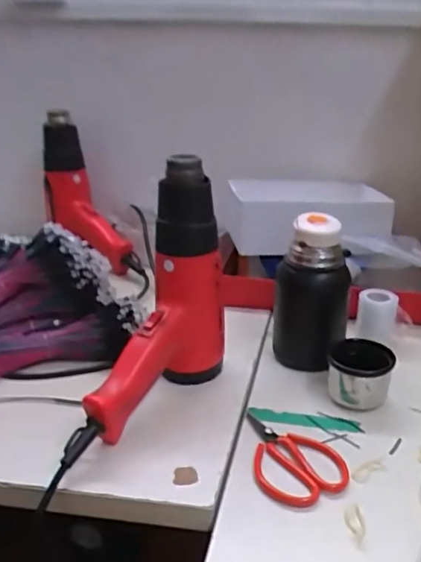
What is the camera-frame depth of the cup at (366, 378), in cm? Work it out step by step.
Edges: (361, 338), (361, 410)
Physical span across the line of sight ~ 7.6 cm
Span in the image = 410 - 338 = 72 px
Focal length ~ 560 px
Depth = focal length * physical span / span in the image = 560 * 7.6 / 72 = 59.1 cm
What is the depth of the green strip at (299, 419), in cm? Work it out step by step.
Edges: (249, 413), (361, 427)
Physical span across the line of sight ~ 11.6 cm
Span in the image = sqrt((361 - 249)**2 + (427 - 413)**2) = 113 px
Depth = focal length * physical span / span in the image = 560 * 11.6 / 113 = 57.5 cm
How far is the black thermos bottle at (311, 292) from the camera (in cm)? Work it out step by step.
Edges: (320, 212), (304, 371)
Physical span across the line of sight ~ 18.5 cm
Span in the image = sqrt((320 - 304)**2 + (371 - 212)**2) = 160 px
Depth = focal length * physical span / span in the image = 560 * 18.5 / 160 = 64.8 cm
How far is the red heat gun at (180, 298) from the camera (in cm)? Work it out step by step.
Edges: (200, 158), (103, 440)
Physical span across the line of sight ~ 28.6 cm
Span in the image = sqrt((200 - 103)**2 + (440 - 158)**2) = 298 px
Depth = focal length * physical span / span in the image = 560 * 28.6 / 298 = 53.7 cm
